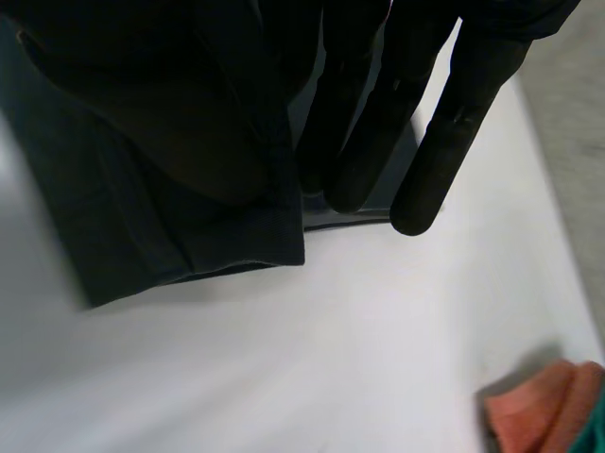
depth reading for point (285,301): 23.5 centimetres
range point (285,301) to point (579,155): 61.1 centimetres
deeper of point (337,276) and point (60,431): point (337,276)
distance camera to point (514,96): 62.2 centimetres
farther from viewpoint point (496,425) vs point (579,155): point (579,155)
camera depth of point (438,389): 30.8 centimetres
